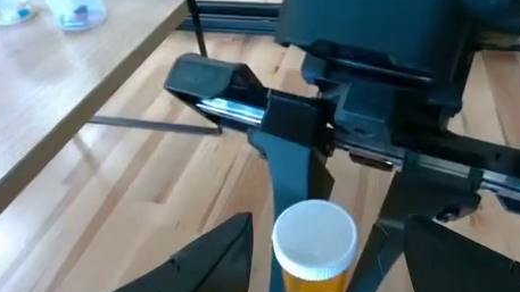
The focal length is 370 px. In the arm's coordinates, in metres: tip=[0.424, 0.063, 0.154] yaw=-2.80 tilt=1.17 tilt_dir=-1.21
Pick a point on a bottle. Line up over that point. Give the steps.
Bottle: pixel (314, 267)
Where the gripper would land: (335, 243)
Offset right in the image ≈ -0.007 m
Offset up in the image ≈ -0.008 m
Image right, in the arm's axes = (cos(yaw), sin(yaw)) = (cos(-2.80), sin(-2.80)) = (-0.942, -0.335)
Image up, in the arm's axes = (-sin(yaw), cos(yaw)) = (0.335, -0.942)
Move = offset right · image right + offset up · image up = -0.007 · (-0.942, -0.335) + (-0.008) · (0.335, -0.942) = (0.004, 0.010) m
Goal = tip + move = (0.424, 0.063) + (0.004, 0.010) = (0.428, 0.073) m
Distance to move = √(0.004² + 0.010²) = 0.011 m
Lined up before the move (within 0.02 m)? 0.011 < 0.02, so yes
